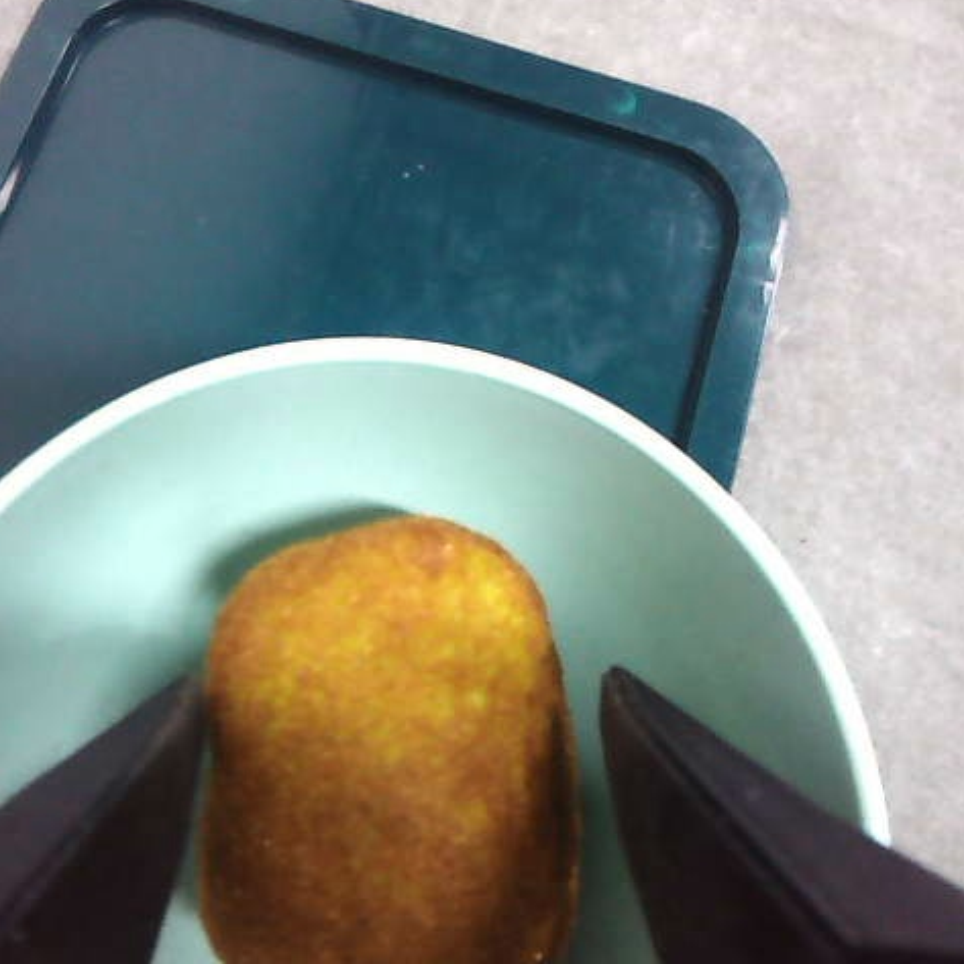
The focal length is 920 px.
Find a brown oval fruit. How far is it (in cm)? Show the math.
Location: (392, 763)
Edge pixels: (210, 739), (573, 739)
Span in pixels = 573 - 210 = 363 px
Actual span ~ 4.9 cm
Distance from the camera = focal length * actual span / span in pixels = 920 * 4.9 / 363 = 12.4 cm
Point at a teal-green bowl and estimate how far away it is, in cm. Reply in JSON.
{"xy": [64, 575], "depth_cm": 12.7}
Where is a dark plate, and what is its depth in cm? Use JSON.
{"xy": [349, 210], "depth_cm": 19.5}
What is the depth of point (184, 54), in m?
0.204
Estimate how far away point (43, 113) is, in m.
0.198
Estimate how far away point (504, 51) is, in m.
0.202
